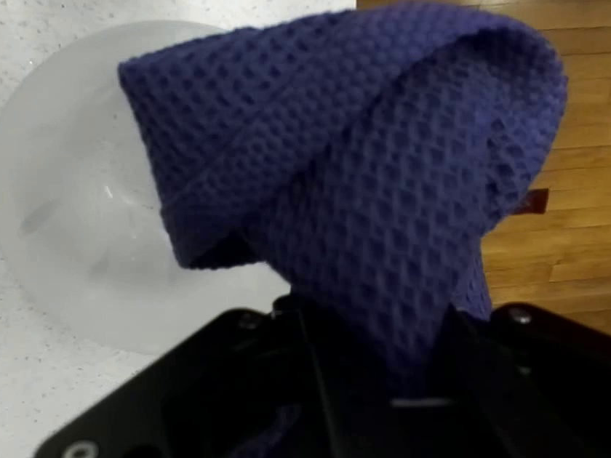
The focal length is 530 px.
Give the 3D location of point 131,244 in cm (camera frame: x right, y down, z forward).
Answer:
(-12.3, 1.1, 36.3)

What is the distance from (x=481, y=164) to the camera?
0.127 m

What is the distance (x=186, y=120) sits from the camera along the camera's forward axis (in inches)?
4.82

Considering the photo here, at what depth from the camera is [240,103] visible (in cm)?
12.0

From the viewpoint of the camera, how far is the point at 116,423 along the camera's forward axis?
8.7 cm

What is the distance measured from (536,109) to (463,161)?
0.032m

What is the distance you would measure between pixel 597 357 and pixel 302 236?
0.209 feet

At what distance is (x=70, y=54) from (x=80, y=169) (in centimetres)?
10.2

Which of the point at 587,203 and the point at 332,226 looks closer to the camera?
the point at 332,226

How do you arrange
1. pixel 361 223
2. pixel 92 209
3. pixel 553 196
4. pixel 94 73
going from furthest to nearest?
pixel 553 196 > pixel 92 209 > pixel 94 73 > pixel 361 223

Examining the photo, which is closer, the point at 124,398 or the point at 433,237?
the point at 124,398

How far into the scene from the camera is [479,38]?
0.130m

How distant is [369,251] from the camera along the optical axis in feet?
0.386

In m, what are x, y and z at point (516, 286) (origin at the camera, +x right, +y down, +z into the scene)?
(0.614, 0.167, 1.630)

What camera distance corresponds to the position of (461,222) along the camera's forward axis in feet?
0.397

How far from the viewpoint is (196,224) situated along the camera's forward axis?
0.430ft

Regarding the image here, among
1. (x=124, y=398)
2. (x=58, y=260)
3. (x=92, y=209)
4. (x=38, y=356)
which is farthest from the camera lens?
(x=38, y=356)

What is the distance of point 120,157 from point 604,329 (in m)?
1.815

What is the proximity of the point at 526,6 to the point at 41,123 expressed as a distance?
1.254 meters

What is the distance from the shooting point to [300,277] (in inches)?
4.94

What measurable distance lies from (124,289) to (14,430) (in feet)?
0.694

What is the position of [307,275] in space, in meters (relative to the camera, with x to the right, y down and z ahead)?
(0.000, 0.011, 0.124)

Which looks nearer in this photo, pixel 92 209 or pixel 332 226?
pixel 332 226
